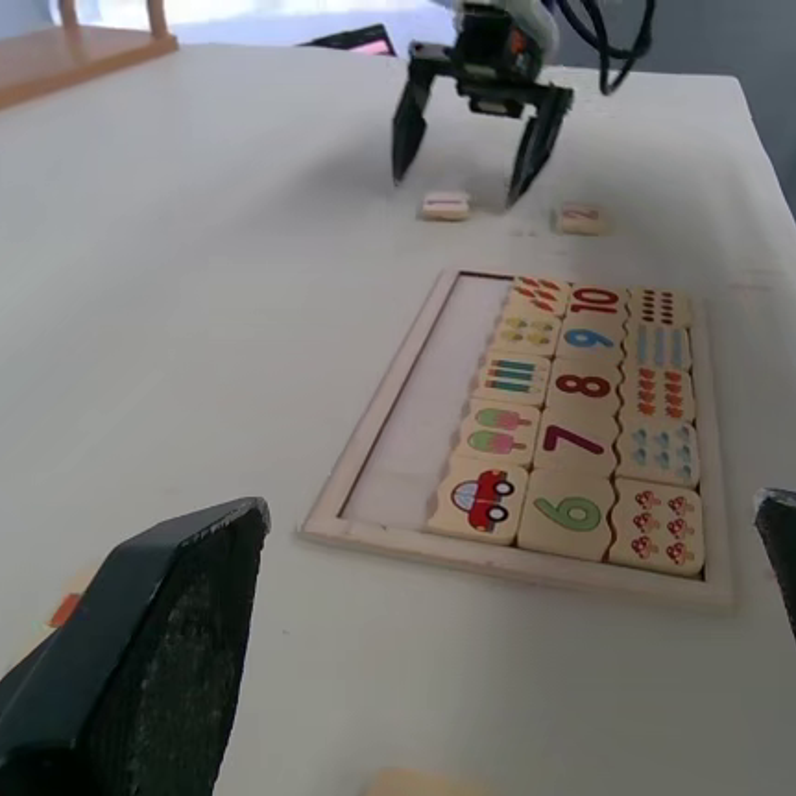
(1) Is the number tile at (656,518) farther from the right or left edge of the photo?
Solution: left
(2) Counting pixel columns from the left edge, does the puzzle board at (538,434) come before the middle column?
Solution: no
